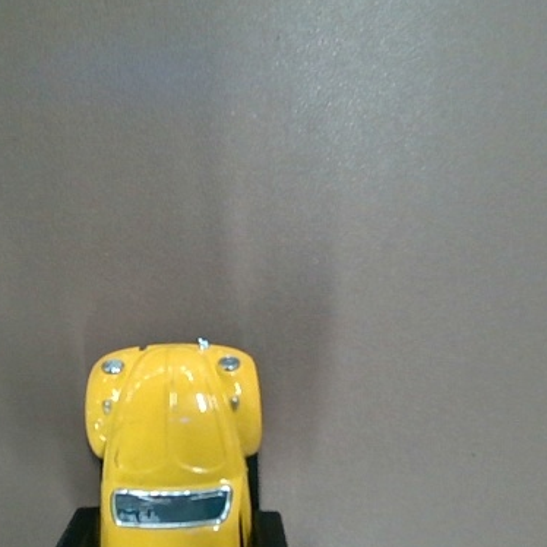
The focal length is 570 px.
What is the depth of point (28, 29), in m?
0.160
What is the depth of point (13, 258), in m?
0.166
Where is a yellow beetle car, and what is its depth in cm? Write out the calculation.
Location: (171, 407)
Opposite edges: (101, 511), (252, 511)
Size in the image = 252 − 101 = 151 px
Real size ≈ 3.8 cm
Depth = focal length × real size ÷ size in the image = 570 × 3.8 ÷ 151 = 14.3 cm
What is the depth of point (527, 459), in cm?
17.2
